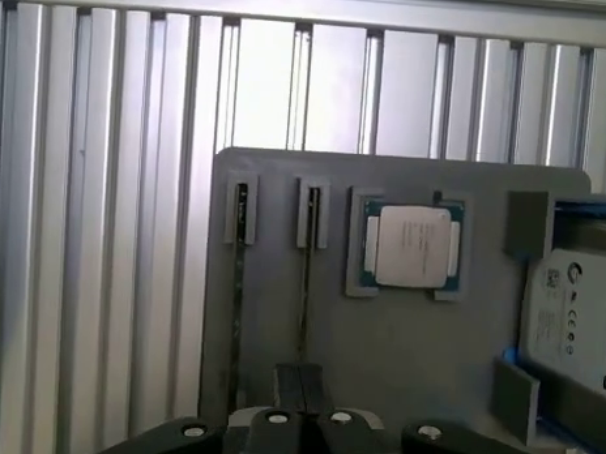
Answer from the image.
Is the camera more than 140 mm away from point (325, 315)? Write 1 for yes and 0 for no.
1
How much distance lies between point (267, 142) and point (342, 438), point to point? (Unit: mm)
The vector from point (267, 142) to point (342, 438) has a length of 204 mm.
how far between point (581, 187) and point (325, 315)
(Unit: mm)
Taking depth into account, point (581, 187) and point (325, 315) are 158 mm apart.
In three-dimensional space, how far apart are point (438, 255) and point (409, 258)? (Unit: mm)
The Euclidean distance from point (438, 255) to point (409, 258) measures 15 mm.
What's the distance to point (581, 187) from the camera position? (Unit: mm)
Measured from the camera, point (581, 187) is 295 mm away.
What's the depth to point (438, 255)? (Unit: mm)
The camera sees point (438, 255) at a depth of 275 mm.
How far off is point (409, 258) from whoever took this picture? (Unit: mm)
The depth of point (409, 258) is 273 mm.
